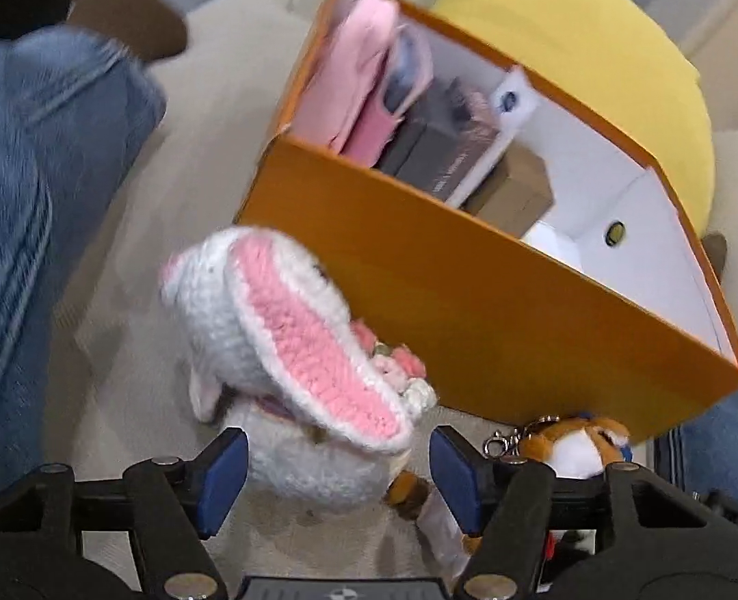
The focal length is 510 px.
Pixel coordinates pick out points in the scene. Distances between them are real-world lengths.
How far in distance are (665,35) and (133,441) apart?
795mm

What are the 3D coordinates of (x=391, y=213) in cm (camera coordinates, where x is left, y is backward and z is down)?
(-0.8, -17.2, -2.9)

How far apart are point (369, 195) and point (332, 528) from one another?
0.485 feet

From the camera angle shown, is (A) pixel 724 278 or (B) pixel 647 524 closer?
(B) pixel 647 524

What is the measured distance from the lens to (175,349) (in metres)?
0.230

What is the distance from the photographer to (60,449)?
7.03 inches

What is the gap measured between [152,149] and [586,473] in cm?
31.2

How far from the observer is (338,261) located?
19.2cm

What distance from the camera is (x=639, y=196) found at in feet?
1.249

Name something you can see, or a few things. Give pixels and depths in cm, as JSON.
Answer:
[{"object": "crocheted white-and-pink bunny", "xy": [292, 366], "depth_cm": 14.1}, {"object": "yellow cushion", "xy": [579, 17], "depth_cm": 48.1}, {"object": "orange box", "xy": [477, 297], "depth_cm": 20.1}]

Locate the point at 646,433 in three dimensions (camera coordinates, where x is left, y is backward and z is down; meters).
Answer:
(-0.181, -0.290, 0.085)

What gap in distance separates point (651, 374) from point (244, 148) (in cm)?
29.3

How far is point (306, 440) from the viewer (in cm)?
16.1

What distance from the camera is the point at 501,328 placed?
21.4 cm

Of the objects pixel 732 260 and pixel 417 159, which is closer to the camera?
pixel 417 159

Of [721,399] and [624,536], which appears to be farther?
[721,399]

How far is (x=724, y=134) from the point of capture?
0.666m

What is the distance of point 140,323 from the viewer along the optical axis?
22.9 cm
